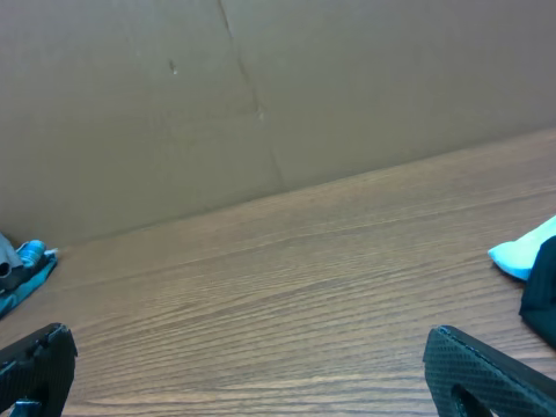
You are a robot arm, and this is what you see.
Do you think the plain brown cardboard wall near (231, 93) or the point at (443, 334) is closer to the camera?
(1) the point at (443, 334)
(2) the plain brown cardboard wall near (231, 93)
(1) the point at (443, 334)
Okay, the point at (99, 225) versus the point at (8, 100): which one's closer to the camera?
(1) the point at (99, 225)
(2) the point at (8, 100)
(2) the point at (8, 100)
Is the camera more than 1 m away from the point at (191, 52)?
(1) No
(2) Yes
(1) No
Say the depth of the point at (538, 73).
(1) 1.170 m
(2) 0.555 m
(2) 0.555 m
